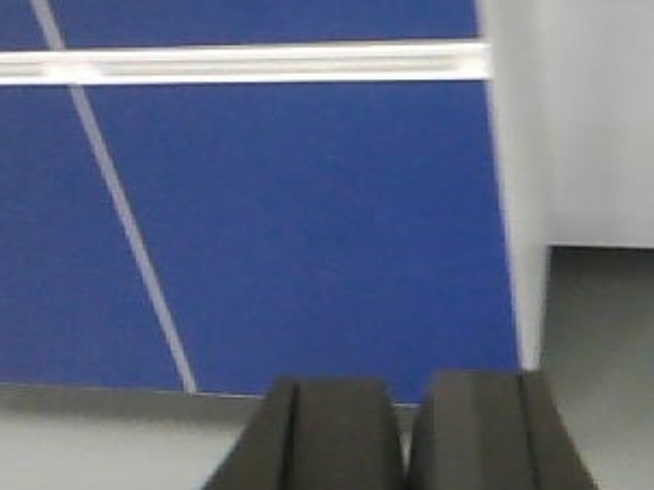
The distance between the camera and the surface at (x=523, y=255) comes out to 1.086 metres.
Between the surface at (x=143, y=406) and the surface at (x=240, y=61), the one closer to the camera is the surface at (x=240, y=61).
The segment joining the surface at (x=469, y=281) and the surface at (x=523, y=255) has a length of 0.087 metres.
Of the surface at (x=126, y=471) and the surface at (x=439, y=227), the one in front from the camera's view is the surface at (x=439, y=227).
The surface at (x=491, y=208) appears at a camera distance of 0.966 metres.
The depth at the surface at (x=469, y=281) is 1.031 metres.
